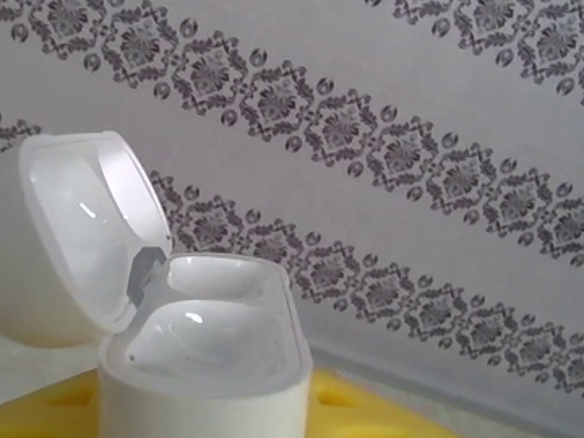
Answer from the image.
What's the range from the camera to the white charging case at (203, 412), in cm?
5.8 cm
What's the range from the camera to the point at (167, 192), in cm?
55.1 cm
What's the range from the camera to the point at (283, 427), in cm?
6.2 cm
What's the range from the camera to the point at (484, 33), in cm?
51.5 cm
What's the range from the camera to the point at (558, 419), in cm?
74.9 cm
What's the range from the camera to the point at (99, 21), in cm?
46.8 cm
